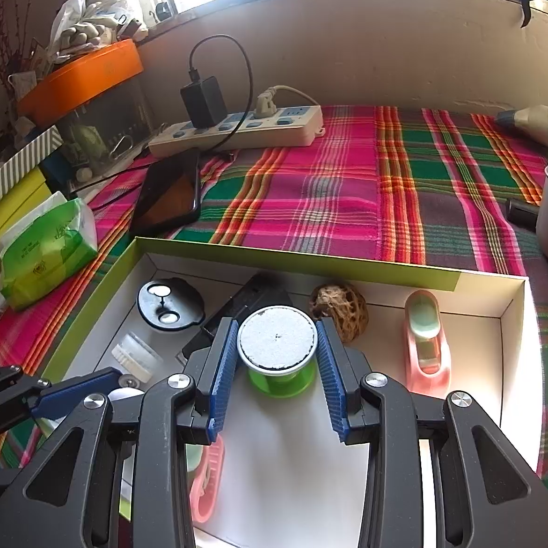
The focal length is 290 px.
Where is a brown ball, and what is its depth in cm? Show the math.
Position in the image: (339, 302)
Edge pixels: (316, 288), (365, 329)
Apparent span = √((365 - 316)² + (329 - 288)²) = 64 px
True span ≈ 3.1 cm
Depth = focal length · true span / apparent span = 290 · 3.1 / 64 = 14.0 cm
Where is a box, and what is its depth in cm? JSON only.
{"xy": [313, 496], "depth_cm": 9.1}
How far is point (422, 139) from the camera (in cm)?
27.6
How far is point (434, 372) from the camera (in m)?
0.099
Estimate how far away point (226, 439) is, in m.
0.117
